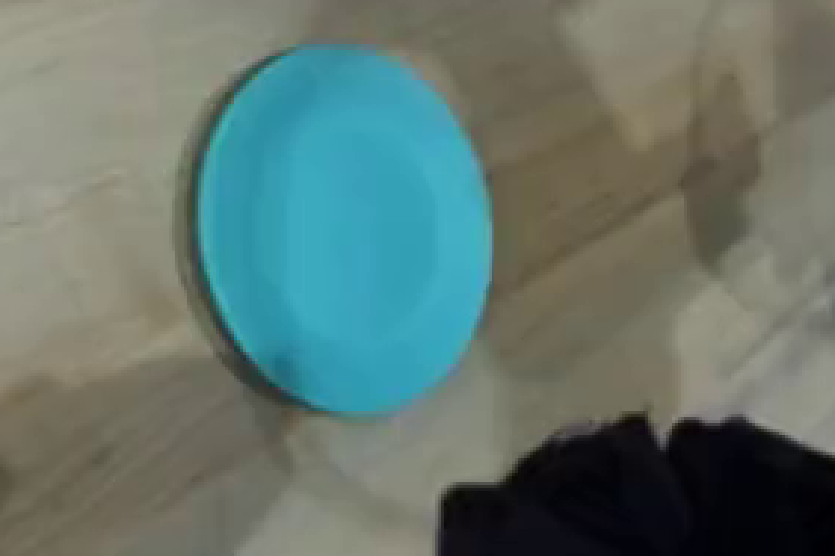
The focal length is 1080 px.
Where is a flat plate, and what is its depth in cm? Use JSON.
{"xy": [344, 232], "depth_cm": 33.6}
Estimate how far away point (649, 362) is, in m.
0.449
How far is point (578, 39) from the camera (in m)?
0.421
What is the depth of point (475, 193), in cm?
37.0
